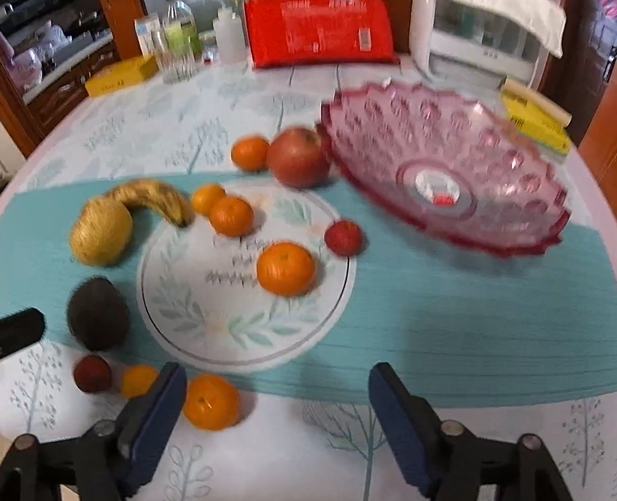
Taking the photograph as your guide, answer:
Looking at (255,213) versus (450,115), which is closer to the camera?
(255,213)

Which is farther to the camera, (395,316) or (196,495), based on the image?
(395,316)

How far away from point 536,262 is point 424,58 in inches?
16.61

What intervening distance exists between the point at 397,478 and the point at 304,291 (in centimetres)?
16.1

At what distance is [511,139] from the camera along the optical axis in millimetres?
304

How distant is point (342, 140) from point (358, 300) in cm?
15.7

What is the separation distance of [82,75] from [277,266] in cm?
181.6

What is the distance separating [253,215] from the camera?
275 millimetres

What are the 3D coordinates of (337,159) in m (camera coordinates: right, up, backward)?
(0.025, 0.074, -0.240)

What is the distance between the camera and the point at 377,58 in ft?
1.723

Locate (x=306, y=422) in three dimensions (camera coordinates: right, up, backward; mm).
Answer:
(0, -120, -189)

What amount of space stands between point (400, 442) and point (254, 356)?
157mm

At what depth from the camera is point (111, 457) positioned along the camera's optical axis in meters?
0.054

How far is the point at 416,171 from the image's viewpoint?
0.334m

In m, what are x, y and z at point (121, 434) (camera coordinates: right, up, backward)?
(-0.051, -0.050, -0.060)

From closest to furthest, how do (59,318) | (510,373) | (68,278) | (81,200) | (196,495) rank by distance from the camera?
(196,495) → (510,373) → (59,318) → (68,278) → (81,200)

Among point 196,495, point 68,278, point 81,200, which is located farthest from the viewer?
point 81,200

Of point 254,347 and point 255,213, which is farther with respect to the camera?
point 255,213

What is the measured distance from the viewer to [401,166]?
13.26 inches

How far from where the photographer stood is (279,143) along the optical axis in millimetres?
287

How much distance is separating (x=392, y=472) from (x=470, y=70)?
64.5 centimetres

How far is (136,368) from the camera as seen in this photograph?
18.4cm

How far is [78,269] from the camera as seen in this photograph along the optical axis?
0.263 metres
